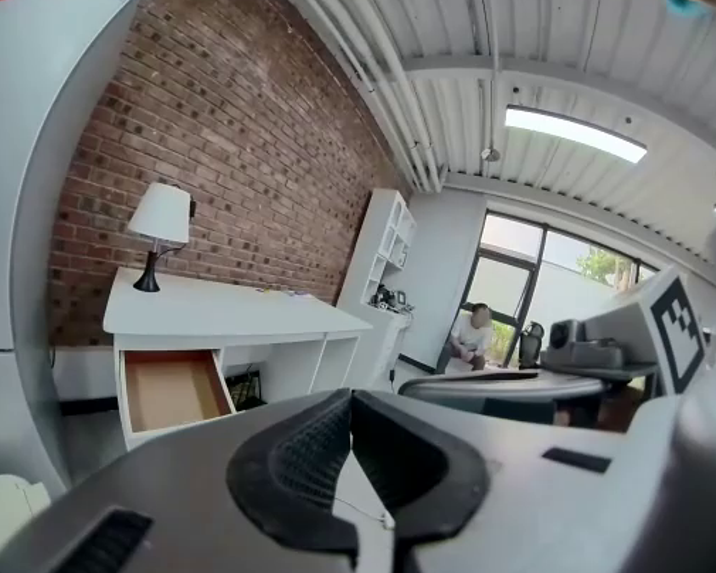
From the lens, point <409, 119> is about 1.74 meters away.
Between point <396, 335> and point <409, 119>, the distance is 2.20 meters.
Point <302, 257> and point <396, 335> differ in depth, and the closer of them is point <302, 257>.
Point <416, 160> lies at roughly 2.29 meters from the camera.
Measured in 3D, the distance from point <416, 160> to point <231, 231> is 2.21 meters.
